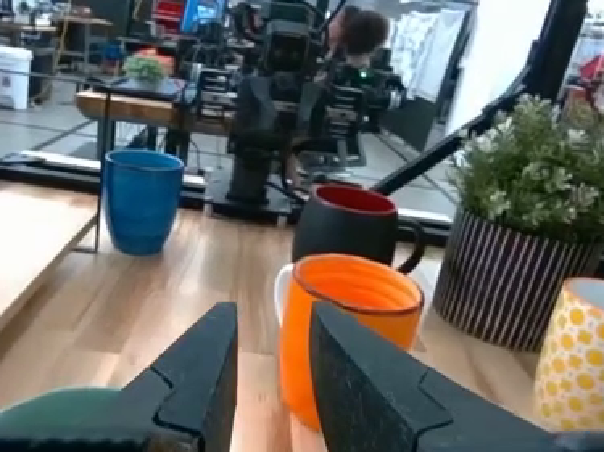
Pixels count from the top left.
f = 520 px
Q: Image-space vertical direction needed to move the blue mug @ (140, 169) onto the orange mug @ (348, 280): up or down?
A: down
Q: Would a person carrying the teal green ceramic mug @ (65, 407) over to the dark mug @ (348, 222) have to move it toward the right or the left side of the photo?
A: right
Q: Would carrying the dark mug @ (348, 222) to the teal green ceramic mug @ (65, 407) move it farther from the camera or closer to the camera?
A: closer
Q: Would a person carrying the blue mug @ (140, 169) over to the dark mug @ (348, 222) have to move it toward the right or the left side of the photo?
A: right
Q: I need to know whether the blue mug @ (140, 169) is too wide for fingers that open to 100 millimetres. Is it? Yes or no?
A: no
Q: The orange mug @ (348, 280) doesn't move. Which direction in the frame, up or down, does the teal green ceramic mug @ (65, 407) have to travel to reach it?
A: up
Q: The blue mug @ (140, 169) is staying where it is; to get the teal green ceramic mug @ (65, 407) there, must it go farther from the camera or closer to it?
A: farther
